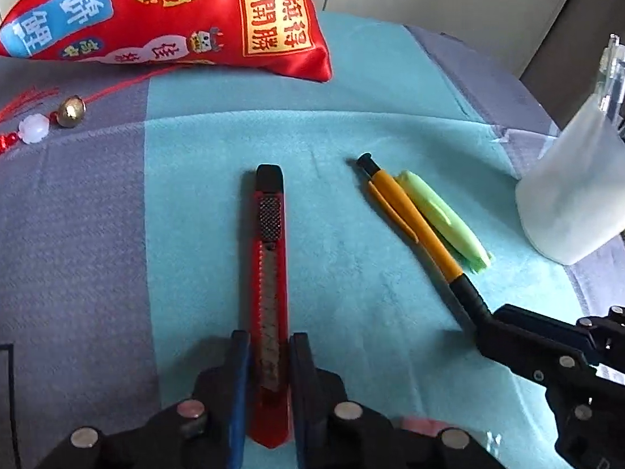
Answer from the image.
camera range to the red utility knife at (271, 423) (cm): 10.9
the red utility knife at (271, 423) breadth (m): 0.013
